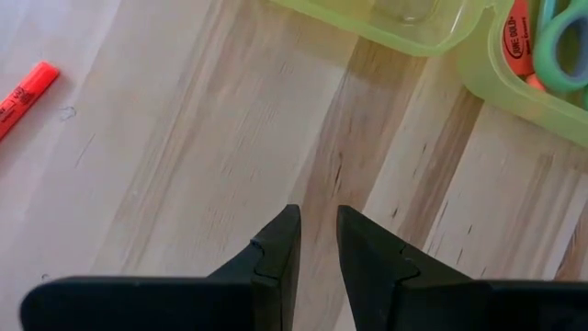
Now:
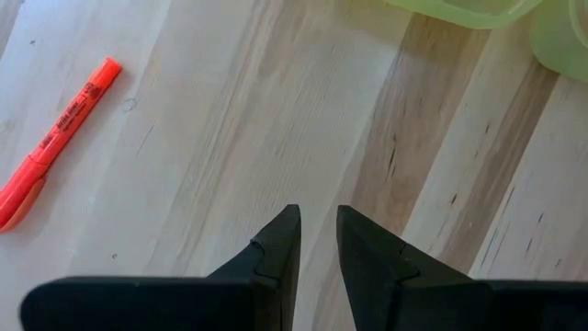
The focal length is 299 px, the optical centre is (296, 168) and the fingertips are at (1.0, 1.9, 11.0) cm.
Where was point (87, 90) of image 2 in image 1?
[17, 95]
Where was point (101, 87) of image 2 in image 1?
[34, 93]
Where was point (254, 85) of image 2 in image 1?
[203, 100]
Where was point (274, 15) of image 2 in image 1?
[225, 30]
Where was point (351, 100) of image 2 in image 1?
[300, 118]
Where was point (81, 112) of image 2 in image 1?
[9, 119]
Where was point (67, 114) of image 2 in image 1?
out of view
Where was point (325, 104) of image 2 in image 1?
[275, 120]
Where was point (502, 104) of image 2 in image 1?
[437, 125]
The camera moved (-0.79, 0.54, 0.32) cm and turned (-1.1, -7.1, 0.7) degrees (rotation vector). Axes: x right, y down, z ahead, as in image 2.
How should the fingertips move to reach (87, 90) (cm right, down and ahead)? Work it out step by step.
Same point in image 1: (17, 95)
Lens distortion: small
Without the rotation = (17, 95) rotated by (1.1, 7.1, -0.7) degrees = (78, 99)
Disparity in x = 78 - 87 = -9 px, too small to triangulate
Depth by eye: about 17.4 cm
Right of the camera: about -12.3 cm
Down from the camera: about -4.6 cm
Offset = (right, down, depth) - fingertips = (-12.3, -4.6, 17.4) - (1.0, 1.9, 11.0) = (-13.3, -6.5, 6.4) cm
Is that point where the fingertips would close? no
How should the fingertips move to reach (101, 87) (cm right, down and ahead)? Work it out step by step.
Same point in image 1: (34, 93)
Lens distortion: small
Without the rotation = (34, 93) rotated by (1.1, 7.1, -0.7) degrees = (92, 97)
Disparity in y = 97 - 87 = 10 px
Pixels from centre = 97 - 168 = -71 px
Depth = (focal length * move down - pixels from centre * move ahead) / disparity = (299 * 0.54 - (-71) * 0.32) / 10 = (161.46 - (-22.72)) / 10 = 184.18 / 10 = 18.4 cm
Right of the camera: about -12.2 cm
Down from the camera: about -5.0 cm
Offset = (right, down, depth) - fingertips = (-12.2, -5.0, 18.4) - (1.0, 1.9, 11.0) = (-13.2, -6.9, 7.4) cm
Is that point where the fingertips would close? no
